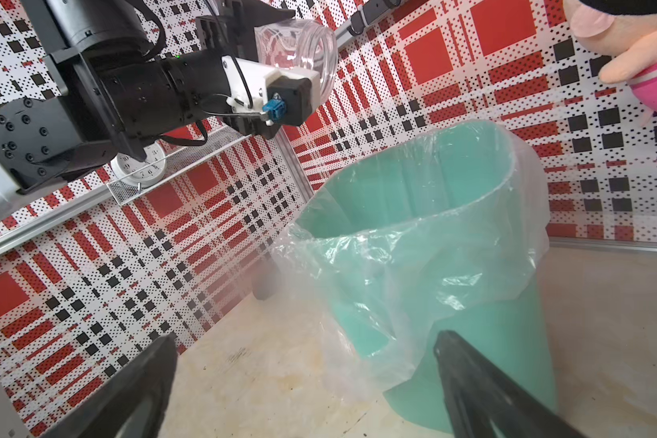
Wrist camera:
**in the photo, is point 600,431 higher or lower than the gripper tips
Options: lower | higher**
lower

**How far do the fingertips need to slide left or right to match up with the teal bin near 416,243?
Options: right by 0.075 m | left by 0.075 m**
right by 0.075 m

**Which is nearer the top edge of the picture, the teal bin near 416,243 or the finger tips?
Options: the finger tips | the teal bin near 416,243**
the teal bin near 416,243

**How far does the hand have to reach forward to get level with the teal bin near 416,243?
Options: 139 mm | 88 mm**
88 mm

